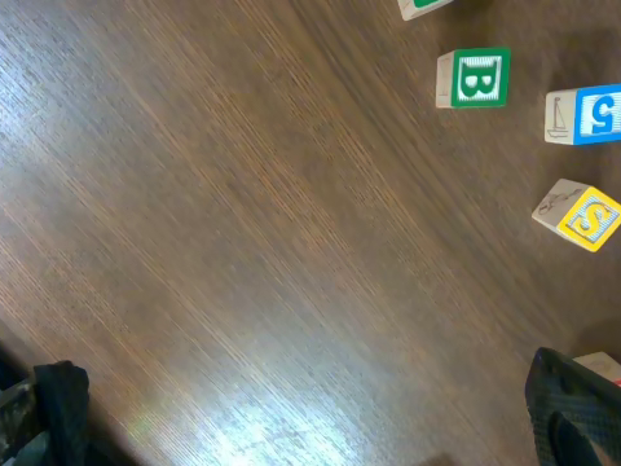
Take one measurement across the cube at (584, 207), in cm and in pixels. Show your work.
Real span ~ 3.2 cm
Edges: (565, 237), (596, 189)
Apparent span = sqrt((596 - 565)**2 + (237 - 189)**2) = 57 px
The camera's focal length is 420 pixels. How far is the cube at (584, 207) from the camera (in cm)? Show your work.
Depth = focal length * real span / apparent span = 420 * 3.2 / 57 = 23.6 cm
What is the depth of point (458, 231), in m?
0.281
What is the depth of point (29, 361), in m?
0.324
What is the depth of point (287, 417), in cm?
32.7
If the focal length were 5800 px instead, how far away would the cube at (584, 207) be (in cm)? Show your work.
Depth = focal length * real span / apparent span = 5800 * 3.2 / 57 = 325.6 cm
